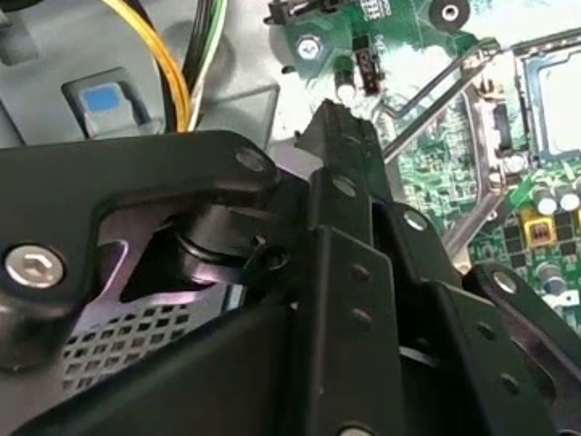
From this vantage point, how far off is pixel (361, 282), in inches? about 3.7 inches
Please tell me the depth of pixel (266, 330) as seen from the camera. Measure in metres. about 0.084 metres
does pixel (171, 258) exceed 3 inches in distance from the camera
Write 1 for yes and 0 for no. 1
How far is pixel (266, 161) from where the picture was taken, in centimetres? about 11.9 centimetres
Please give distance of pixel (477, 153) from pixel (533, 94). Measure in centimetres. about 2.8 centimetres
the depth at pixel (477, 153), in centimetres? about 21.2 centimetres
